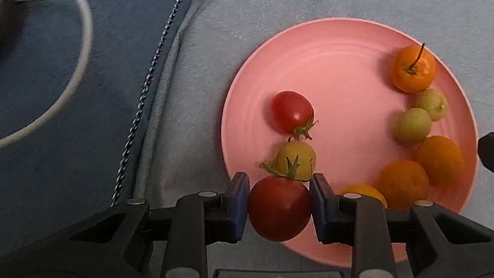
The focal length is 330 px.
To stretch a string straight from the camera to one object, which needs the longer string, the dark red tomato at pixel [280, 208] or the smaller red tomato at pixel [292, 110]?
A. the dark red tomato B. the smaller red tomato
B.
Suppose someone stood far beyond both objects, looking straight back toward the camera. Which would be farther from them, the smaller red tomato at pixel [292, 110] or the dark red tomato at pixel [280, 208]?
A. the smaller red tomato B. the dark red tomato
B.
